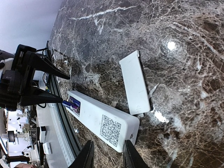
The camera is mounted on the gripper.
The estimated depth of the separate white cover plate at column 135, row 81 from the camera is 115 millimeters.
